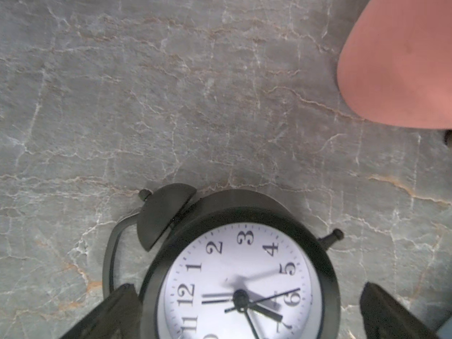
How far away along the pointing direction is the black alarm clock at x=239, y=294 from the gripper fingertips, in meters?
0.007
